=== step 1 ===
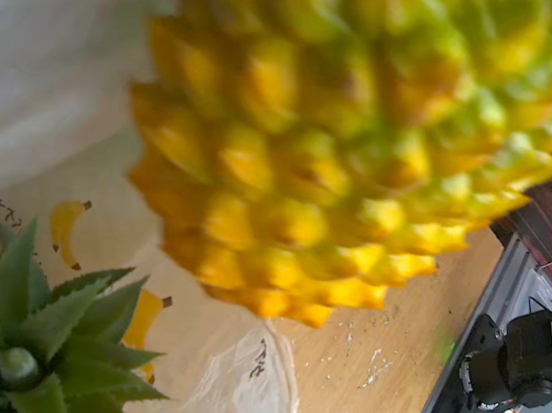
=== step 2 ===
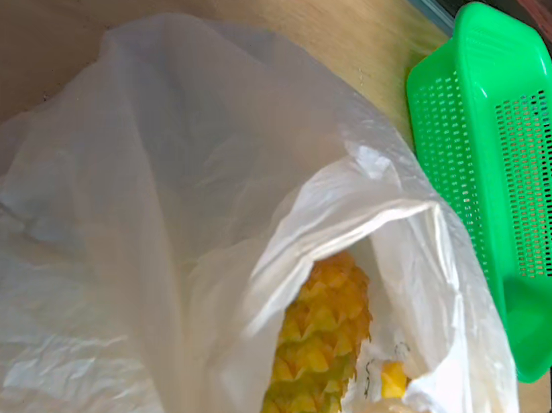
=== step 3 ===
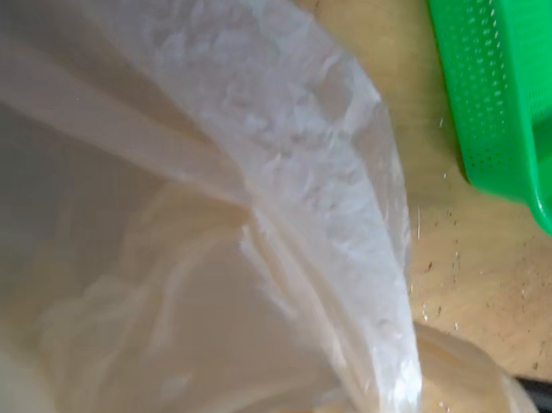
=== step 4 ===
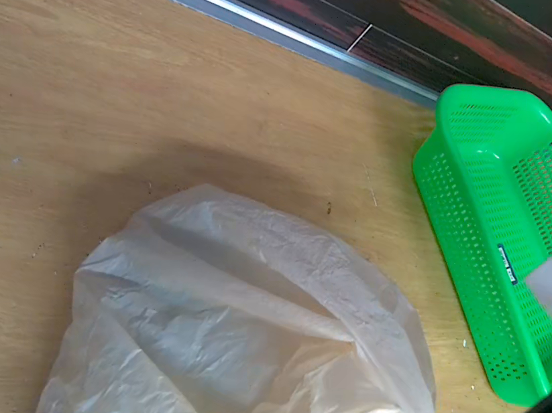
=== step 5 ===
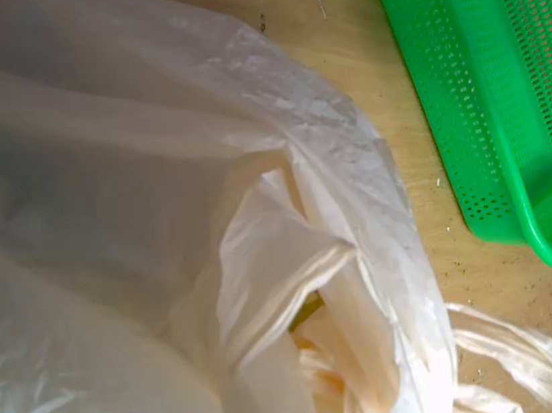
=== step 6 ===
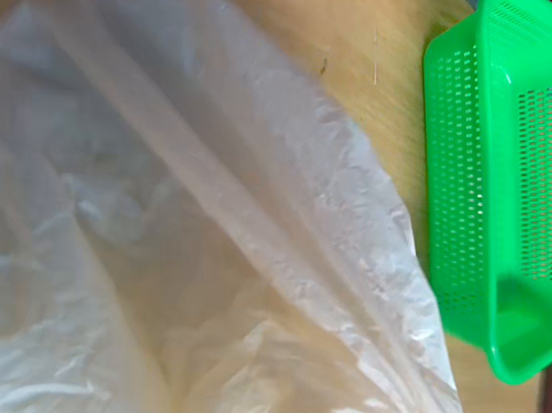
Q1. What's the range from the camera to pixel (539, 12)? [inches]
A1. 17.2 inches, roughly.

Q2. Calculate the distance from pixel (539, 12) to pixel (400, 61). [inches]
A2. 6.2 inches or so.

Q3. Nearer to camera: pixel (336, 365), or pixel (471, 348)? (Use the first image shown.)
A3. The nearer one is pixel (336, 365).

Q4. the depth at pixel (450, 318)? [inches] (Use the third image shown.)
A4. Estimated at 16.2 inches.

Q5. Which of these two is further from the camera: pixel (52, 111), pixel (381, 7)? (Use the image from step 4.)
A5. Pixel (381, 7) is further away.

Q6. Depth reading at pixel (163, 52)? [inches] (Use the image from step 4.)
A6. About 18.3 inches.

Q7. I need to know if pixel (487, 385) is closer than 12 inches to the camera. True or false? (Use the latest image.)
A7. false

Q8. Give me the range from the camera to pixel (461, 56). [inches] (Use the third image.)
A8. I'd say 13.8 inches.

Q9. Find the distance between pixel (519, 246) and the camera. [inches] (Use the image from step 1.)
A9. Around 28.9 inches.

